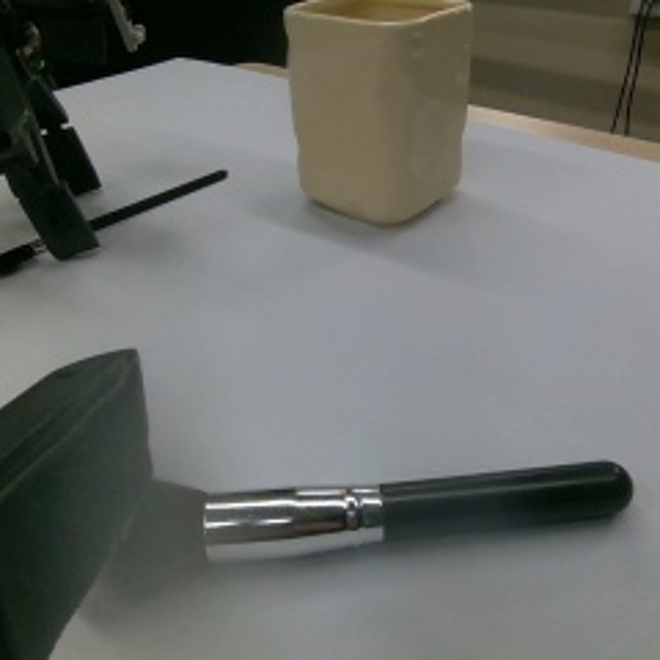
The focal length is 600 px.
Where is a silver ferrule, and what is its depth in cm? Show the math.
Pixel: (298, 521)
Opposite edges: (203, 529), (381, 515)
Size in pixels = sqrt((381 - 203)**2 + (529 - 515)**2) = 179 px
True size ~ 5.1 cm
Distance from the camera = focal length * true size / size in pixels = 600 * 5.1 / 179 = 17.1 cm
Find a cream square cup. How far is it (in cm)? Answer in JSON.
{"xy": [378, 50], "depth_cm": 28.0}
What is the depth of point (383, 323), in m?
0.272
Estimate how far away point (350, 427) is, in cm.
22.1
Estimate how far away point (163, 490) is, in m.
0.198
